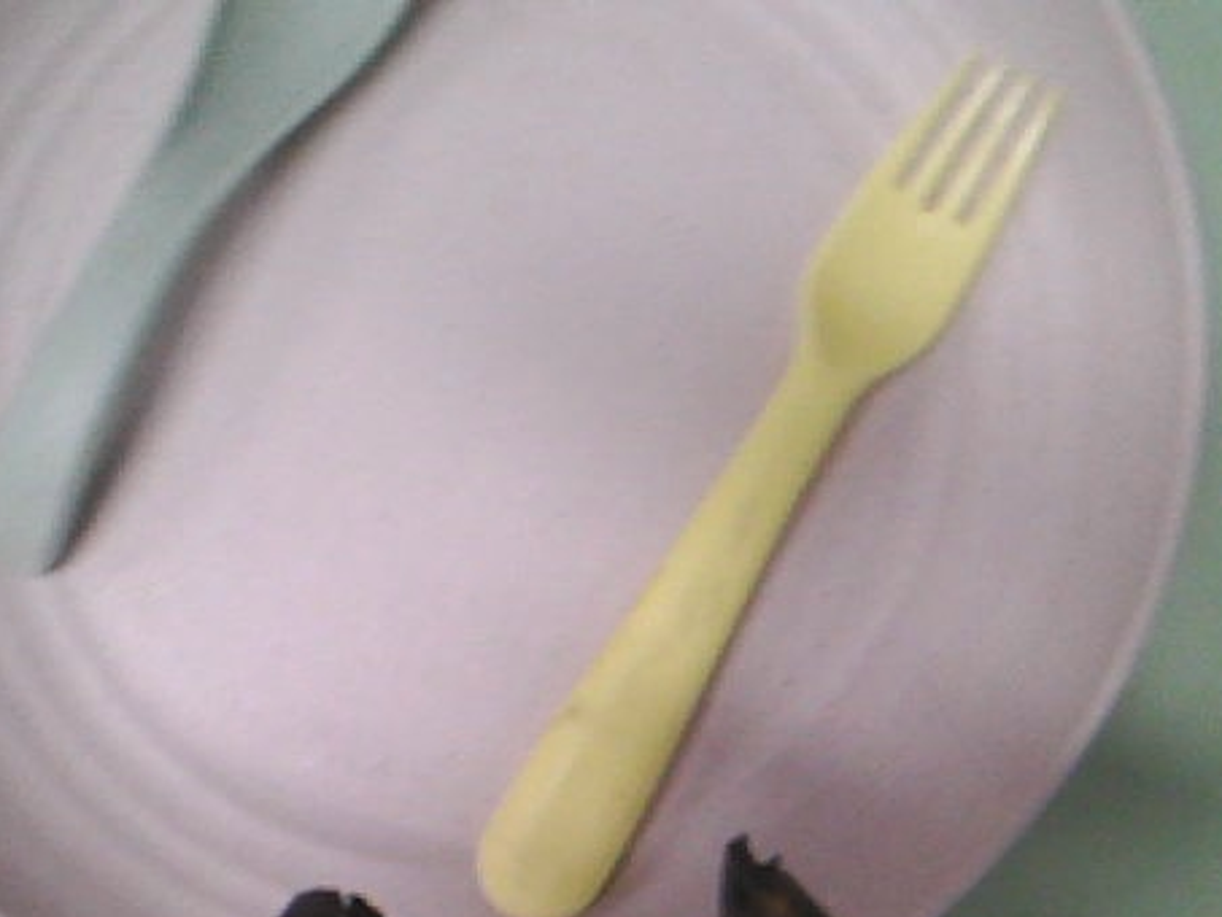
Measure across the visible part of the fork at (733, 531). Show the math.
Actual span ≈ 16.6 cm
Opposite edges: (502, 913), (1013, 72)
Apparent span = √((1013 - 502)² + (913 - 72)²) = 984 px
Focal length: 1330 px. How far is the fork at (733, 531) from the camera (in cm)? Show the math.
Distance from the camera = focal length · actual span / apparent span = 1330 · 16.6 / 984 = 22.4 cm
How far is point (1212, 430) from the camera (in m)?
0.233
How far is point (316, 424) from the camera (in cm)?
23.5
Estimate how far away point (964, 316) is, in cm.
23.4
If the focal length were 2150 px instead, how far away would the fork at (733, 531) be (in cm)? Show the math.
Distance from the camera = focal length · actual span / apparent span = 2150 · 16.6 / 984 = 36.3 cm
